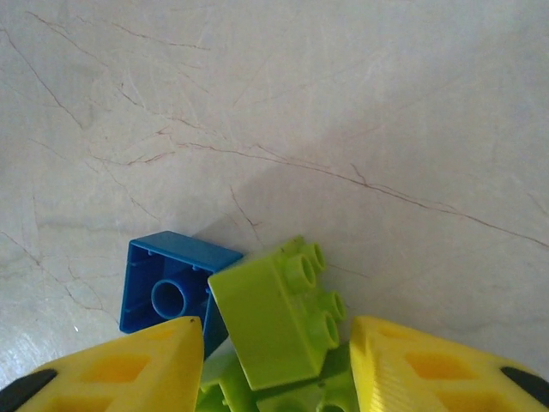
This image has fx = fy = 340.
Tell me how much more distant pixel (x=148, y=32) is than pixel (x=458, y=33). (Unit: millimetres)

~32 millimetres

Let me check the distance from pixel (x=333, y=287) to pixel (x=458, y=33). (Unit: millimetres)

~82 millimetres

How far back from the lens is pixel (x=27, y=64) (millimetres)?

~144 millimetres

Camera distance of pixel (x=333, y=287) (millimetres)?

~109 millimetres

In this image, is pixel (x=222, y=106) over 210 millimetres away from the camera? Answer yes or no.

No

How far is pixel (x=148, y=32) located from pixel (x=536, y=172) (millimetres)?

~132 millimetres

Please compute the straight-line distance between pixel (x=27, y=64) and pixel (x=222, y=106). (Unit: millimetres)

~96 millimetres

